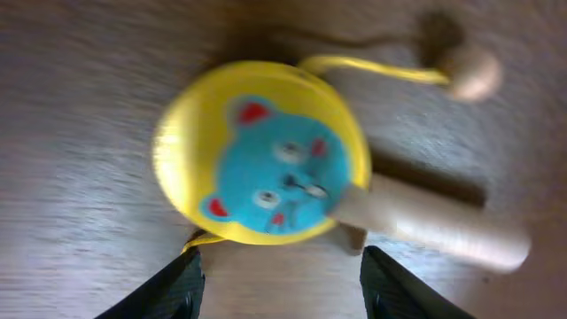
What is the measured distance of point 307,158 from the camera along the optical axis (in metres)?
0.067

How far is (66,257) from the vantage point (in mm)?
94

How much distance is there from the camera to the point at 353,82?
0.071 meters

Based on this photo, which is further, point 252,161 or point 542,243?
point 542,243

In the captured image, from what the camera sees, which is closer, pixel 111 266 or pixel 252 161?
pixel 252 161

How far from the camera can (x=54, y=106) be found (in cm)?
6.9

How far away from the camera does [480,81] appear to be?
0.227 ft

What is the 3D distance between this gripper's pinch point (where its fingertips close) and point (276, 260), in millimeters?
6

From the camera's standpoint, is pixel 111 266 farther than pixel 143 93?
Yes

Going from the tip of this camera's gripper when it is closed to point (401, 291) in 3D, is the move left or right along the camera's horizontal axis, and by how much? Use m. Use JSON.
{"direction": "right", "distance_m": 0.028}

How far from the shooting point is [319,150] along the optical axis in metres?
0.067

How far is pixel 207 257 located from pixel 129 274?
1.13 inches

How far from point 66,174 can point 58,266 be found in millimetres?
40

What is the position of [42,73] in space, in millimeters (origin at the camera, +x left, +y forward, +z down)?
(55, 65, -20)

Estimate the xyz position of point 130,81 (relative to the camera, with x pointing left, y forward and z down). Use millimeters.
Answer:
(36, 67, -18)

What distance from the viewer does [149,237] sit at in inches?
3.60

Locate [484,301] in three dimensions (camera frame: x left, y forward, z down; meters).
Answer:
(-0.085, 0.121, 0.060)

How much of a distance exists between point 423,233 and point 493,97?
4.1 cm

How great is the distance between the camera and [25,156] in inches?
2.95

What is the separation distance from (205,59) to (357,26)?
3.5 cm

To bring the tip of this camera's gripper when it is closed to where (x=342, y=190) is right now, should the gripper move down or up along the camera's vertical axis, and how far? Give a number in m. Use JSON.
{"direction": "up", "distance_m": 0.026}

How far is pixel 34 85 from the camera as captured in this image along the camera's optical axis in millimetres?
66

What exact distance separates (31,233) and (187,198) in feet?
0.195

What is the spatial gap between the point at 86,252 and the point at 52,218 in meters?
0.016

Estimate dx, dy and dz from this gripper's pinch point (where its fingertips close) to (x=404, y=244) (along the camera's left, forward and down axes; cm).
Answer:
(-4.3, 0.5, -0.4)
